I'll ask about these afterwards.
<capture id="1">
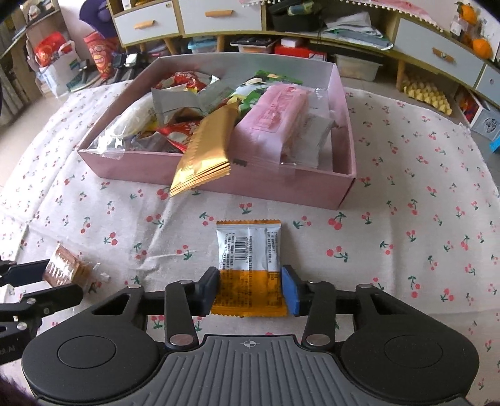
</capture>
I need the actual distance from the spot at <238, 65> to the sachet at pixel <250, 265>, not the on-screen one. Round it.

Looks like 26 cm.

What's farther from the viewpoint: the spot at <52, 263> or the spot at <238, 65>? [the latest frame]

The spot at <238, 65>.

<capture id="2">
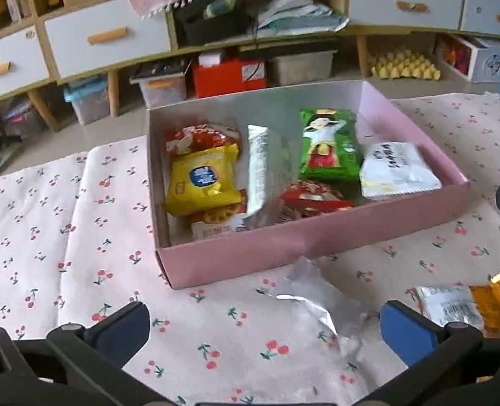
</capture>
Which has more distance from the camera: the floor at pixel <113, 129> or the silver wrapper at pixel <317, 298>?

Looks like the floor.

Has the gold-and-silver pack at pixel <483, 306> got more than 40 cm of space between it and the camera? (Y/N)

N

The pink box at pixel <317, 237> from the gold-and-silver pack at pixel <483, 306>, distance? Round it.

That's roughly 13 cm.

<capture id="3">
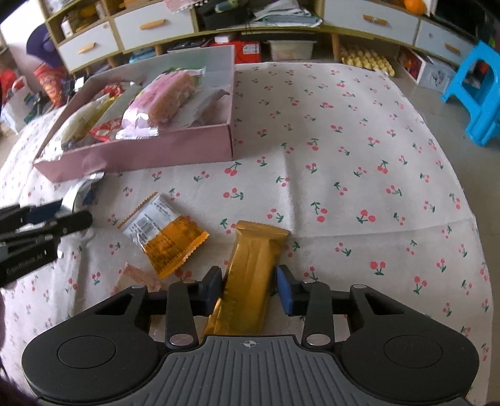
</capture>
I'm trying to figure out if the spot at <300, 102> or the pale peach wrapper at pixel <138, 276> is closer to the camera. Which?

It's the pale peach wrapper at pixel <138, 276>.

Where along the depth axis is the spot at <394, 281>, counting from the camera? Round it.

About 15 cm.

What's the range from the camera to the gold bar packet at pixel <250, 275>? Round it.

Roughly 13 cm.

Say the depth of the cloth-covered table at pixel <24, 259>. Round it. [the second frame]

Maybe 29 cm.

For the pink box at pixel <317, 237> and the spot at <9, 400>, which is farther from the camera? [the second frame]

The pink box at pixel <317, 237>, by depth.

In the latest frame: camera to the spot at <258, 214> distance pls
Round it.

It's 19 cm away.

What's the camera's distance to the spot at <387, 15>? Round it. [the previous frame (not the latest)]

The spot at <387, 15> sits about 102 cm away.

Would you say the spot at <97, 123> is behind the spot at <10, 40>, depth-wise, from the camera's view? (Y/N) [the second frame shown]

Y

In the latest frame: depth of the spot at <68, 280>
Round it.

It's roughly 16 cm from the lens.

